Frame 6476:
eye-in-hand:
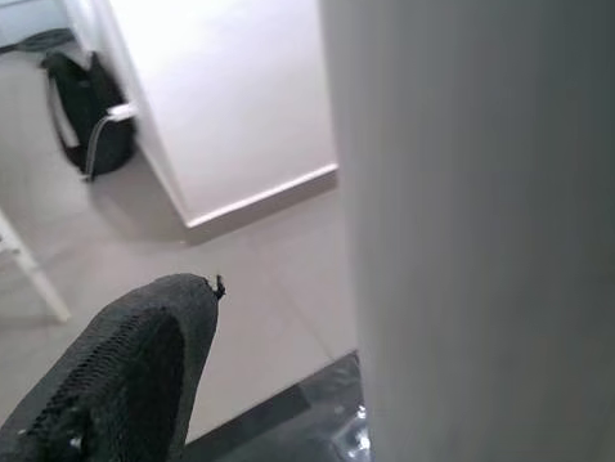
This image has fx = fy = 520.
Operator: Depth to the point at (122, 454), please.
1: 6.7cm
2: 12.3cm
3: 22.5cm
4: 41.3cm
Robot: 1: 6.7cm
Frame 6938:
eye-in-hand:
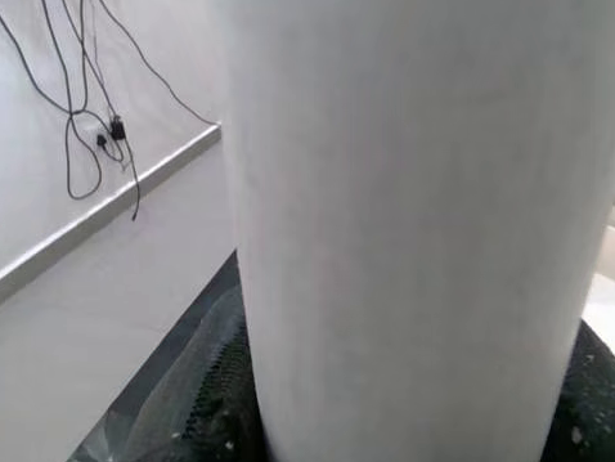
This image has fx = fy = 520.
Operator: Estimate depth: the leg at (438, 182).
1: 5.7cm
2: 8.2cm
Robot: 1: 5.7cm
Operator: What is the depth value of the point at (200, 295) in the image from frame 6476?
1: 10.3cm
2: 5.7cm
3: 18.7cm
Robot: 1: 10.3cm
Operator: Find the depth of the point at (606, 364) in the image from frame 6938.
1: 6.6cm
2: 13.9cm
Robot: 1: 6.6cm
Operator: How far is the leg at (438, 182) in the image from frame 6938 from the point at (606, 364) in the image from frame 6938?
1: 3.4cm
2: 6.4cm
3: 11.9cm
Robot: 1: 3.4cm
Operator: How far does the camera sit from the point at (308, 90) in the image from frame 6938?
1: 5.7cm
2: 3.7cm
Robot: 1: 5.7cm
